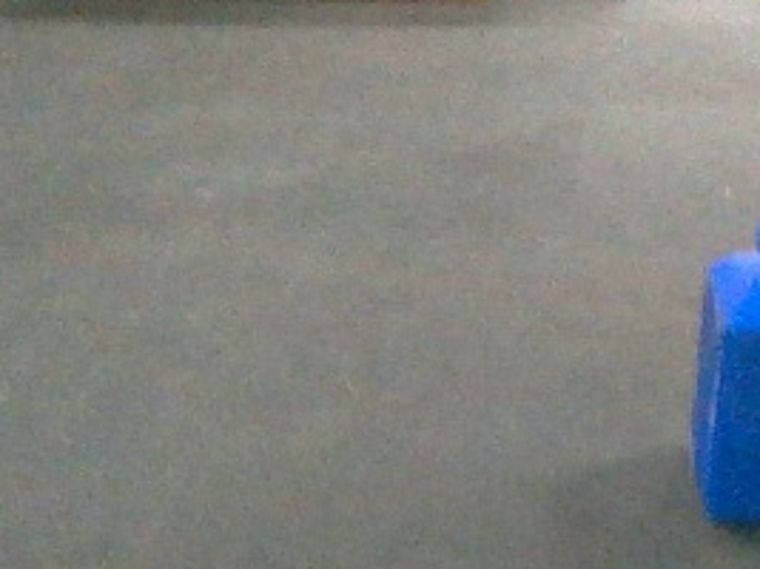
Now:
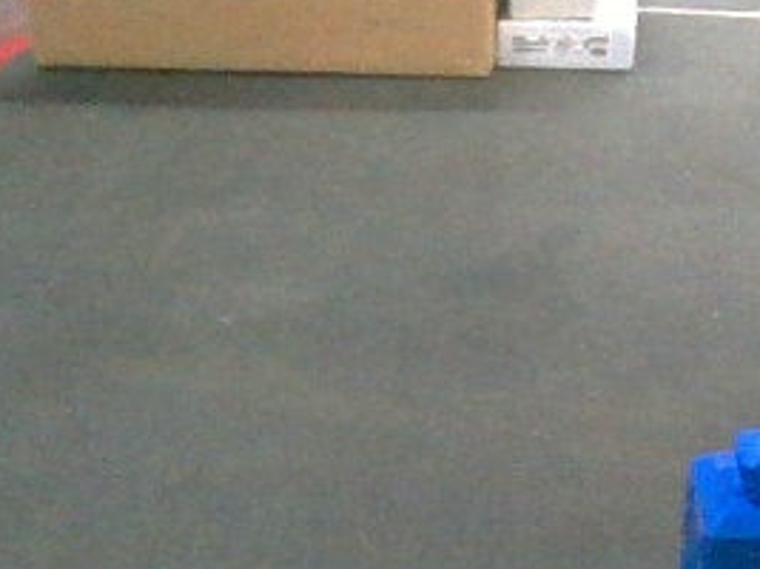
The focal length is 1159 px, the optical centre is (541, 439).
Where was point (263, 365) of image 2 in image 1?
[245, 235]
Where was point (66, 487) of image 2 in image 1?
[29, 338]
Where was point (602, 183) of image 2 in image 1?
[604, 86]
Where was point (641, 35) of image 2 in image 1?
out of view
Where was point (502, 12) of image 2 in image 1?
out of view
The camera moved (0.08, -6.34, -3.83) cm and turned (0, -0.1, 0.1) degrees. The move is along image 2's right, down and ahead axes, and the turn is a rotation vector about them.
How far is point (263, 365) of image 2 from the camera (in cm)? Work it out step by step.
In image 1: (245, 235)
Lens distortion: small
With the camera's turn undone = (245, 235) rotated by (0, 0.1, -0.1) degrees = (247, 236)
Parallax in y = 236 − 365 = -129 px
Pixels from centre = 236 − 439 = -203 px
Depth = (focal length × move down − pixels from centre × move ahead) / parallax = (1159 × (-6.34) − (-203) × (-3.83)) / (-129) = (-7348.06 − 777.49) / (-129) = -8125.55 / (-129) = 63.0 cm
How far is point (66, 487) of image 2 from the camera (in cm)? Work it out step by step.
In image 1: (29, 338)
Lens distortion: small
With the camera's turn undone = (29, 338) rotated by (0, 0.1, -0.1) degrees = (31, 339)
Parallax in y = 339 − 487 = -148 px
Pixels from centre = 339 − 439 = -100 px
Depth = (focal length × move down − pixels from centre × move ahead) / parallax = (1159 × (-6.34) − (-100) × (-3.83)) / (-148) = (-7348.06 − 383) / (-148) = -7731.06 / (-148) = 52.2 cm
